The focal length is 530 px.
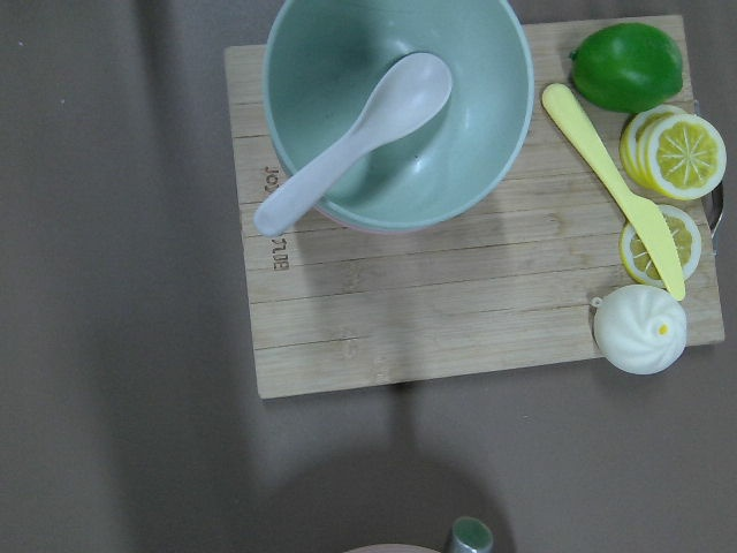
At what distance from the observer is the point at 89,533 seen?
351 mm

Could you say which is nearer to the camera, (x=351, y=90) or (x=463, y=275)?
(x=351, y=90)

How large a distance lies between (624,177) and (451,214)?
0.589 ft

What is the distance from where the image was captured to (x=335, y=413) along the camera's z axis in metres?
0.365

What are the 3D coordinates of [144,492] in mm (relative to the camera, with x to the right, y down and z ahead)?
(-150, 146, 355)

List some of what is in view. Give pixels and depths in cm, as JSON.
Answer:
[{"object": "mint bowl", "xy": [489, 104], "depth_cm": 29.4}, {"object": "wooden board", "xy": [462, 300], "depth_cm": 36.7}]

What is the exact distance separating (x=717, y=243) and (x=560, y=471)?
0.202 m

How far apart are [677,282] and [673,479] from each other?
14.1cm

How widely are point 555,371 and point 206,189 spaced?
0.274 metres

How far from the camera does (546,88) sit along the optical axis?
1.233ft

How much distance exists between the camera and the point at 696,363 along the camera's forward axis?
0.382m

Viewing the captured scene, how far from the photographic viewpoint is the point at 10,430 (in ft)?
1.150

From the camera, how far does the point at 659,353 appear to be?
340 millimetres

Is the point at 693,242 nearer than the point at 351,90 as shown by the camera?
No

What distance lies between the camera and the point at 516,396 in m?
0.373

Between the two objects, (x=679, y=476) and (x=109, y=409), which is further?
(x=679, y=476)

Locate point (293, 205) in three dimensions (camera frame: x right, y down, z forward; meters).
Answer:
(-0.035, -0.032, 0.249)

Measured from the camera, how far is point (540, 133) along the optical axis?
0.375 meters
